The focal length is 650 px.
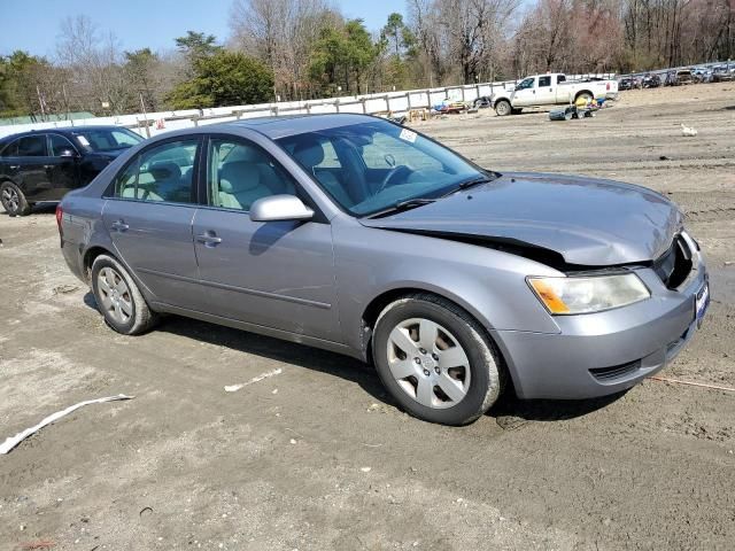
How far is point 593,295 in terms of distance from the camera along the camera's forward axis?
2930 mm

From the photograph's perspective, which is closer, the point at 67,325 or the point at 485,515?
the point at 485,515

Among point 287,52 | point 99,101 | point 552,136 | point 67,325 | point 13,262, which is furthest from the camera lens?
point 287,52

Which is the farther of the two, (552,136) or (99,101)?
(99,101)

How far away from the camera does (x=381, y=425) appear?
3529mm

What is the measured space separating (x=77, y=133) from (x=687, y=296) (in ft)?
37.9

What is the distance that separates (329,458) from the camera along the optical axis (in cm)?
329

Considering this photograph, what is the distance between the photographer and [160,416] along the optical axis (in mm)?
3943

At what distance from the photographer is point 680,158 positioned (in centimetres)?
1166

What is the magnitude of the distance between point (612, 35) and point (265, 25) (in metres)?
38.4

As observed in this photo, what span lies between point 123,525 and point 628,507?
7.18ft

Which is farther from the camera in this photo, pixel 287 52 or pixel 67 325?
pixel 287 52

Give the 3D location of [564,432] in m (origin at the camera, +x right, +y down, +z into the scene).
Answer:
(0.99, 0.79, 3.27)

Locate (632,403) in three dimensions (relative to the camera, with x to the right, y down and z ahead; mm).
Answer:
(1415, 684, 3480)

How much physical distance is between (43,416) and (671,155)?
11659 mm

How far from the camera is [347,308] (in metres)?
3.60

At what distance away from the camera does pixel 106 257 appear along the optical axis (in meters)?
5.21

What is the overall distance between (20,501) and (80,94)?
6115cm

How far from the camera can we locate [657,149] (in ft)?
43.3

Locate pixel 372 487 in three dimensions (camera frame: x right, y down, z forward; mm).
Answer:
(24, 977, 3004)

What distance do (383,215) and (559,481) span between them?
5.39 feet

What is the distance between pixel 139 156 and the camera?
502cm

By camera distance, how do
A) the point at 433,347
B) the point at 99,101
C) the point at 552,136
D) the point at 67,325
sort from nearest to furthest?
the point at 433,347 < the point at 67,325 < the point at 552,136 < the point at 99,101
